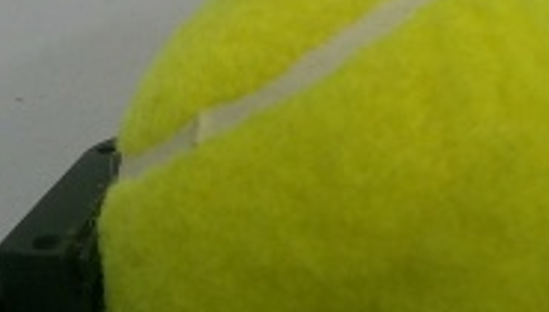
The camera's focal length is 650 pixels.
> How far apart, point to point, are the tennis ball near x=413, y=242 and the spot at pixel x=28, y=81?
10.0 cm
> The tennis ball near x=413, y=242 — depth?
3.8 cm
> How far is the spot at pixel x=381, y=57 from me, looking through this camera?
4.2 cm
> which is nearer, the spot at pixel x=19, y=72 or the spot at pixel x=425, y=286
the spot at pixel x=425, y=286
> Who's farther from the camera here, the spot at pixel x=339, y=132 or the spot at pixel x=28, y=81?
the spot at pixel x=28, y=81
> Find the distance between the spot at pixel x=381, y=57 and the spot at pixel x=339, y=132.
0.6 cm
> Distance from the spot at pixel x=185, y=114 to the spot at pixel x=19, y=72?
8.4 cm
